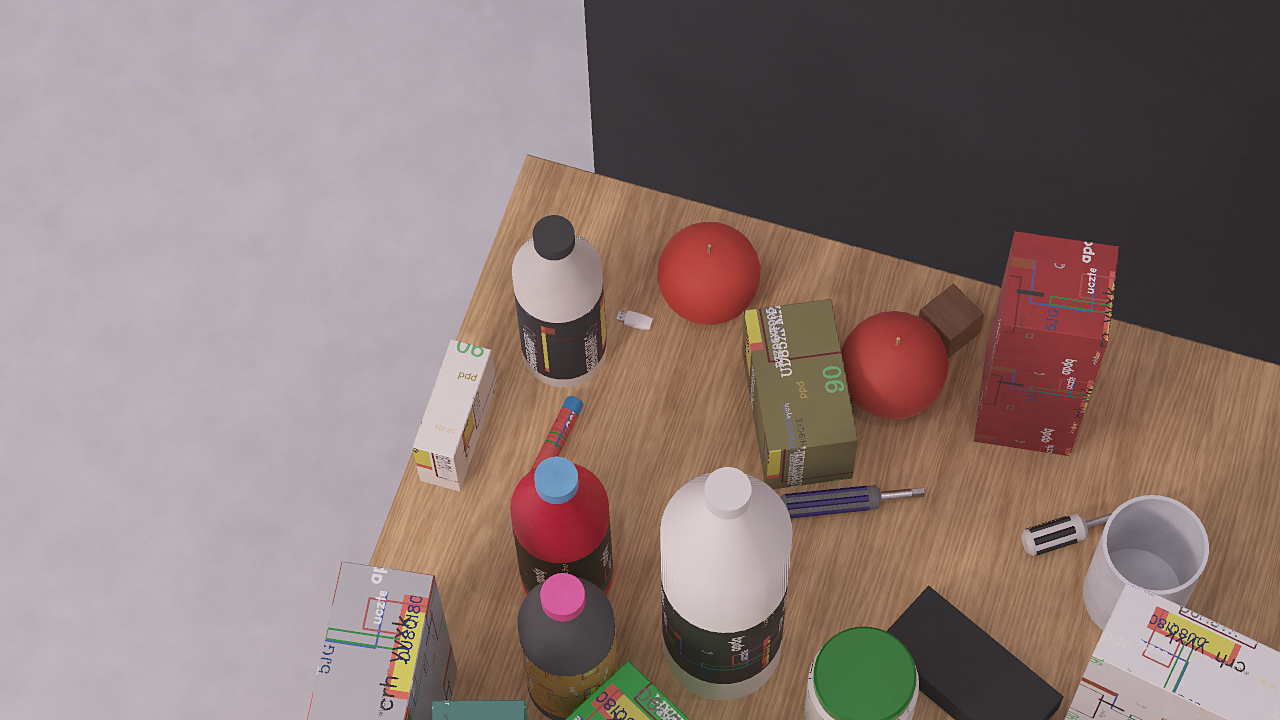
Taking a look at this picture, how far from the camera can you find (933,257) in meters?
2.547

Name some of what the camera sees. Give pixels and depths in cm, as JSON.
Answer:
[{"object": "bottle", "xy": [566, 643], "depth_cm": 190.0}, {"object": "screwdriver", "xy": [843, 500], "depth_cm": 208.3}]

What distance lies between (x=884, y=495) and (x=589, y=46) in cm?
53.5

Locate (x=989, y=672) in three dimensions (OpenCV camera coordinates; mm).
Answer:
(253, 227, 2014)

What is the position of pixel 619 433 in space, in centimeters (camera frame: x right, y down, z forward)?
(-1.6, 5.6, 212.9)

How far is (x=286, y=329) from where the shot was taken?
2.882m

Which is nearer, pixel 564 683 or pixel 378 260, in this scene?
pixel 564 683

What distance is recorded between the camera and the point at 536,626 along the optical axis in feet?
6.248

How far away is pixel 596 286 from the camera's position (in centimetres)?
202.7

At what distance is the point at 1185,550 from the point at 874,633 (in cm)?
25.1

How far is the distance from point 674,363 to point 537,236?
8.66 inches

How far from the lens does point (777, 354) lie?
207.1 centimetres

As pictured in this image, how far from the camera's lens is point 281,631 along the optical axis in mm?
2746

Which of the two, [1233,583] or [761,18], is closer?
[1233,583]

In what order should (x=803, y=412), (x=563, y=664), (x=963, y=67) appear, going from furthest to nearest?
(x=963, y=67)
(x=803, y=412)
(x=563, y=664)

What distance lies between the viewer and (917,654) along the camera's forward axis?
6.629 feet

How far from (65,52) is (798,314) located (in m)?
1.235

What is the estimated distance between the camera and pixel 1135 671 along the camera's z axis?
1814mm
